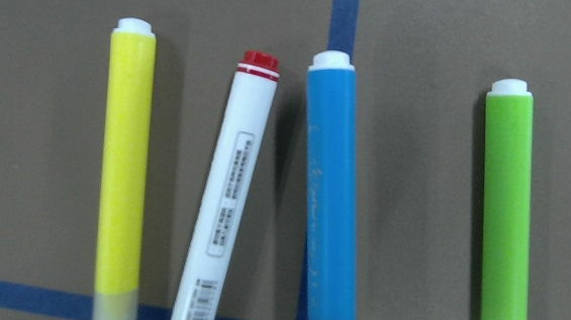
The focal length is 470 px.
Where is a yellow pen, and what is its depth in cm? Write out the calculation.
Pixel: (132, 55)
Opposite edges: (101, 179), (144, 182)
Apparent span = sqrt((144 - 101)^2 + (182 - 179)^2) = 43 px
Real span: about 1.5 cm
Depth = focal length * real span / apparent span = 470 * 1.5 / 43 = 16.4 cm
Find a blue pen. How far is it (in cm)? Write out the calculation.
Pixel: (332, 76)
Opposite edges: (307, 196), (355, 196)
Apparent span = 355 - 307 = 48 px
Real span: about 1.4 cm
Depth = focal length * real span / apparent span = 470 * 1.4 / 48 = 13.7 cm
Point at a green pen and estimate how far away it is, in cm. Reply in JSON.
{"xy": [509, 101], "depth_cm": 16.2}
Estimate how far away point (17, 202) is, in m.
0.18
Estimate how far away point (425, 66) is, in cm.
17.7
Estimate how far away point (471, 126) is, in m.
0.17
